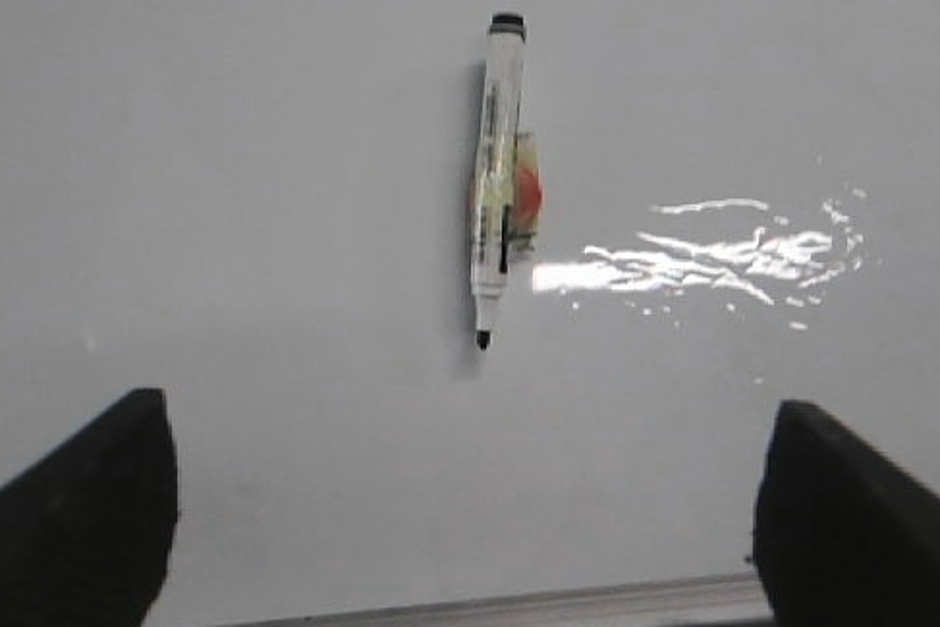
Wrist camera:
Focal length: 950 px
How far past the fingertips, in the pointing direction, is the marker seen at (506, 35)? 11.1 in
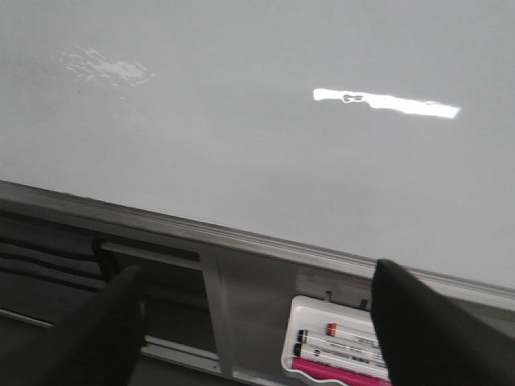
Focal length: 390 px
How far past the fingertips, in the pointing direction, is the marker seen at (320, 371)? 8.5 in
